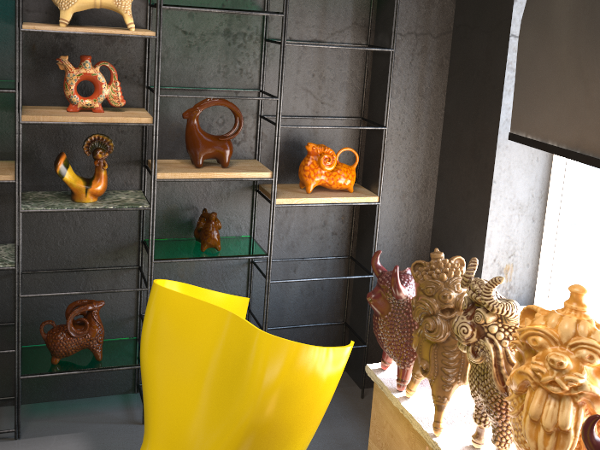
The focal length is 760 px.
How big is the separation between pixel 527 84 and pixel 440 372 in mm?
1181

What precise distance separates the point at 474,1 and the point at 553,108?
2.33 ft

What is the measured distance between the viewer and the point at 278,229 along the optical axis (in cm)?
350

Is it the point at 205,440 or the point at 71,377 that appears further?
the point at 71,377

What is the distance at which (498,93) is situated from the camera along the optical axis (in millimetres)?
2999

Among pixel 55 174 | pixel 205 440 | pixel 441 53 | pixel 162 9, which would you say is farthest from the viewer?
pixel 441 53

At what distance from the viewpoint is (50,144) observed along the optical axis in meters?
3.06

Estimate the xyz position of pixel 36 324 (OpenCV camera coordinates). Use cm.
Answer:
(-112, 42, 326)

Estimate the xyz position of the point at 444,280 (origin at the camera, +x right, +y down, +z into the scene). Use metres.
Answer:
(0.42, 0.16, 2.26)

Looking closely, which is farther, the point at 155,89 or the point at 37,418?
the point at 37,418

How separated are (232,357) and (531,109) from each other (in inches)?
58.1

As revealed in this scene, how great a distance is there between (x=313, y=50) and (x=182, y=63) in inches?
23.2

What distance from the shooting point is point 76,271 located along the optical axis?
3242mm

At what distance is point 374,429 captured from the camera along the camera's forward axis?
2787 millimetres

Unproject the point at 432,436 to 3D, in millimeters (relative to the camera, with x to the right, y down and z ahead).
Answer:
(392, 625, 2321)

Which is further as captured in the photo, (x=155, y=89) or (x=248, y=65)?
(x=248, y=65)

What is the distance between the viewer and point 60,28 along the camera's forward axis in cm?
270

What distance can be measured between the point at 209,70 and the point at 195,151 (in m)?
0.38

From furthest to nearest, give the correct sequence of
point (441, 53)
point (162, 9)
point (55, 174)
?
1. point (441, 53)
2. point (55, 174)
3. point (162, 9)

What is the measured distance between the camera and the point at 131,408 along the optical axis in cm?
338

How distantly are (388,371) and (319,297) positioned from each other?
3.33ft

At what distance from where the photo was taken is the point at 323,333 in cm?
374

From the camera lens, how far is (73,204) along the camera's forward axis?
295 centimetres
